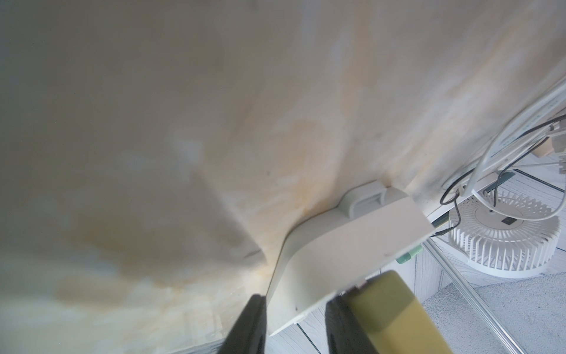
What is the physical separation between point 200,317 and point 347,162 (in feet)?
0.452

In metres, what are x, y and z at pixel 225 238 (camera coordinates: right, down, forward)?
(-0.020, 0.017, 0.065)

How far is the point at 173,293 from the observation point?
0.079 meters

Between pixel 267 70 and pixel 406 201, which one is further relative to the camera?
pixel 406 201

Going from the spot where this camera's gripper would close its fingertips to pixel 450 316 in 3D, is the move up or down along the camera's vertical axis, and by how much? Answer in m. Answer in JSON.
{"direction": "down", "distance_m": 0.410}

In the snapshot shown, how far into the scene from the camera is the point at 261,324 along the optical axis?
3.24 inches

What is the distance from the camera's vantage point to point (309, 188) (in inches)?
2.64

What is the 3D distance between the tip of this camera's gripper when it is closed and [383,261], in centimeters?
4.7

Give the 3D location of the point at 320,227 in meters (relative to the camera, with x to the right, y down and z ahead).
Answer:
(0.015, 0.019, 0.089)

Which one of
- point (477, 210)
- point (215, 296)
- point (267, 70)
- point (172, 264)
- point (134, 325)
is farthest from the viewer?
point (477, 210)

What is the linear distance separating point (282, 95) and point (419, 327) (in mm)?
119

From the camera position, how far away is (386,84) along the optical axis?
4.6 cm

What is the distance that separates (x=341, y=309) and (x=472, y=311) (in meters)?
0.990

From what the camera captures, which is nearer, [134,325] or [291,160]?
[291,160]

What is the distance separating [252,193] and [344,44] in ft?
0.121

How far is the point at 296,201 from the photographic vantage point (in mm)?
70

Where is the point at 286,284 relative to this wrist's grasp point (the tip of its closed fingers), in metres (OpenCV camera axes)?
(0.000, -0.004, 0.001)

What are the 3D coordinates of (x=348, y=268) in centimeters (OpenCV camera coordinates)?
(2.6, 3.3, 8.2)

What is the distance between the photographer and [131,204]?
0.125 ft

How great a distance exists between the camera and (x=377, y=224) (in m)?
0.095

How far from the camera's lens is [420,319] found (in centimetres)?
9.7

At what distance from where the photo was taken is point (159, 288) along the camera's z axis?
70mm

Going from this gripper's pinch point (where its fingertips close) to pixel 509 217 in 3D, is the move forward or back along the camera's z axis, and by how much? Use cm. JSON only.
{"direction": "forward", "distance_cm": 22.1}

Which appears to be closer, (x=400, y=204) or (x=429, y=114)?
(x=429, y=114)

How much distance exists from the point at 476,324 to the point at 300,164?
1.034 meters

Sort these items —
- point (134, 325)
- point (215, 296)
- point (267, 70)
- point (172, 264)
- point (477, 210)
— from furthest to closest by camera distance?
point (477, 210) → point (215, 296) → point (134, 325) → point (172, 264) → point (267, 70)

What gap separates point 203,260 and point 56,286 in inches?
1.34
